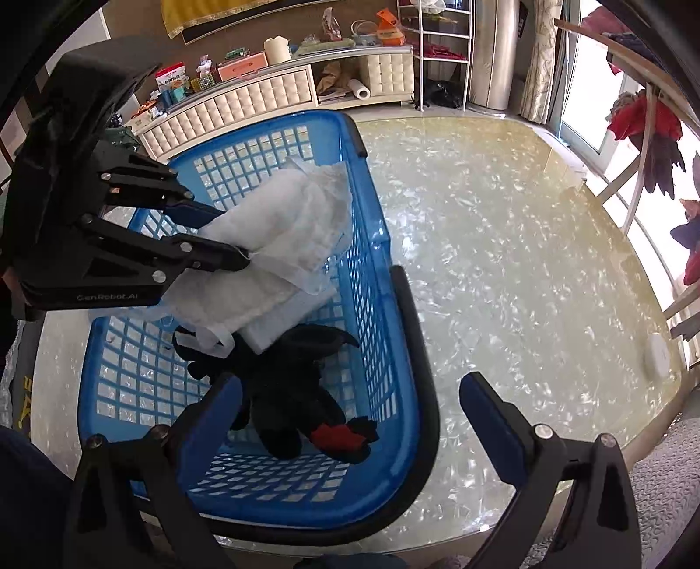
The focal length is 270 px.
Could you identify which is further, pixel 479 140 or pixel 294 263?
pixel 479 140

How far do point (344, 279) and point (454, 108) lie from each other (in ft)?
5.55

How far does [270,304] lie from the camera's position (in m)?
0.17

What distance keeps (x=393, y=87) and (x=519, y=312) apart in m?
1.58

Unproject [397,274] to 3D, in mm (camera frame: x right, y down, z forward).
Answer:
(17, -9, 102)

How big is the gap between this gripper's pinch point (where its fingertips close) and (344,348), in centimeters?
9.6

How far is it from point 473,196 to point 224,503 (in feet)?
1.21

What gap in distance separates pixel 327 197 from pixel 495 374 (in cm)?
19.4

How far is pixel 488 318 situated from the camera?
0.22m

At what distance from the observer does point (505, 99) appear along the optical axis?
115.9 cm

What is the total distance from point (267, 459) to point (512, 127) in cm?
65.0

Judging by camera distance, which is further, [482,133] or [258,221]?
[482,133]

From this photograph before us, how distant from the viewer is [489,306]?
0.23 meters

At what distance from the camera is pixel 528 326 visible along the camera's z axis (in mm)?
215

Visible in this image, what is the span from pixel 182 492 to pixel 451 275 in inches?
10.15

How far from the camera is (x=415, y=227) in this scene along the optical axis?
28.2 cm

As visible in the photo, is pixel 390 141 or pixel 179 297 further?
pixel 390 141

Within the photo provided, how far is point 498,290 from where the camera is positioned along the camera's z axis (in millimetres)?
236

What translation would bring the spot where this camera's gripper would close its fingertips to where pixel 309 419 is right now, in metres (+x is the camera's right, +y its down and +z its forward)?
(-0.025, 0.032, 0.010)

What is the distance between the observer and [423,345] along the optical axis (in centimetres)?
8.9

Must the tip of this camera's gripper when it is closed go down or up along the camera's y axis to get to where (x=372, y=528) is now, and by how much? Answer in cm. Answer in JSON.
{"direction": "down", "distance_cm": 3.4}

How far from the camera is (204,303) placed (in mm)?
156

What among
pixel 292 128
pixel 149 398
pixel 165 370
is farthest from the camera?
pixel 292 128

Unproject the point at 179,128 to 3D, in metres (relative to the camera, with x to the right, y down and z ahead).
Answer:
(-1.031, -1.011, 1.103)

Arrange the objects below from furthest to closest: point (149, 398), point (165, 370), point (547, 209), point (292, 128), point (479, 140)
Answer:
point (479, 140) > point (547, 209) > point (292, 128) > point (165, 370) > point (149, 398)

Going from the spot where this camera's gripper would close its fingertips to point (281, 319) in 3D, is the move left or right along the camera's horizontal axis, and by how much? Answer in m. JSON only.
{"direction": "left", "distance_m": 0.052}

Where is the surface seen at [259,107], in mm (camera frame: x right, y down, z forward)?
(-530, -1081, 1173)
